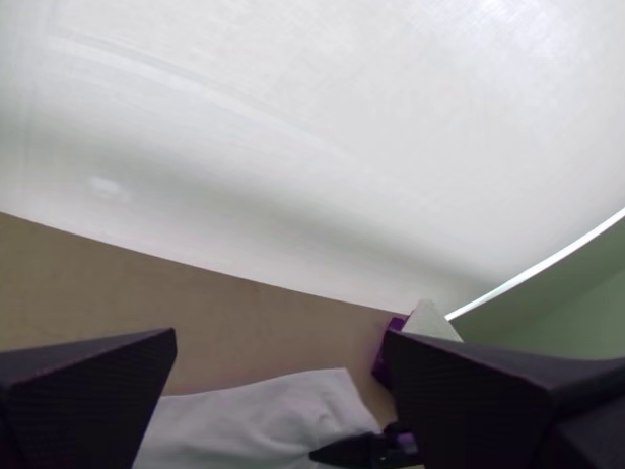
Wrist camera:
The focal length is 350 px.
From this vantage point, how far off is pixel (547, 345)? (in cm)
157.0 centimeters.
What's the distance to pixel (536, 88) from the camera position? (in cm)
38.2 centimeters.
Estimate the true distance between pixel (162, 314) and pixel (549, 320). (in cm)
198.6 centimeters.
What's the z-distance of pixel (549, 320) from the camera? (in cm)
161.0 centimeters.
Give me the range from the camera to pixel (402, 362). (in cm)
9.6 centimeters.
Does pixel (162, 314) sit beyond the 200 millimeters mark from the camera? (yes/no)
Yes.
